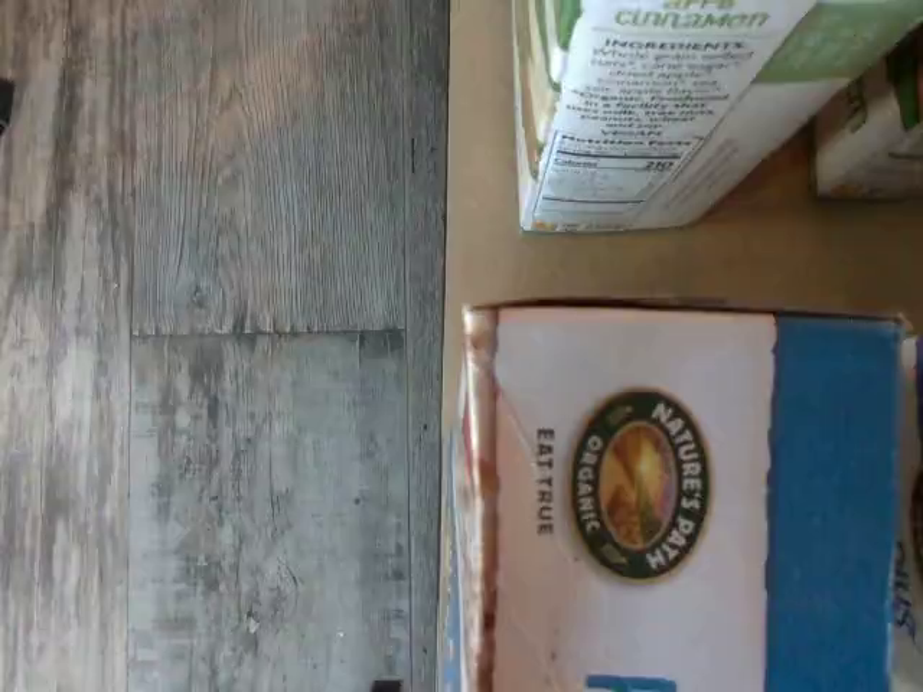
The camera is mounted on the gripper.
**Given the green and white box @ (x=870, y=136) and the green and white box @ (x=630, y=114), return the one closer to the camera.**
the green and white box @ (x=630, y=114)

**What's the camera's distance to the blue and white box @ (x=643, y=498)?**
13.4 centimetres

